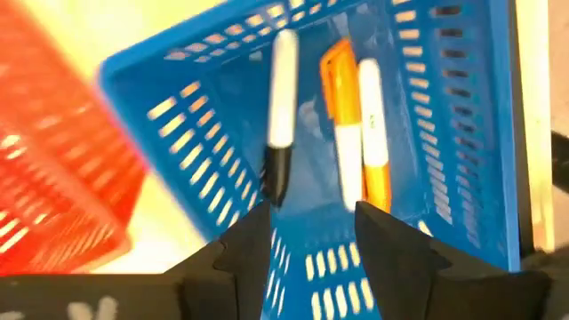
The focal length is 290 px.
- hey which is nearer the gripper tips, the blue basket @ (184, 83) or the yellow marker @ (376, 156)? Answer in a sentence.
- The fingertips lie closer to one of the blue basket and the yellow marker @ (376, 156): the yellow marker.
- Where is the orange-capped marker @ (339, 67) left-right relative to the gripper fingers, and how far? Answer in a sentence.
- With respect to the gripper tips, the lateral displacement of the orange-capped marker @ (339, 67) is 0.013m right.
- In this picture, how far from the camera is the orange-capped marker @ (339, 67)? Tell me briefly.
- The orange-capped marker @ (339, 67) is at a depth of 0.125m.
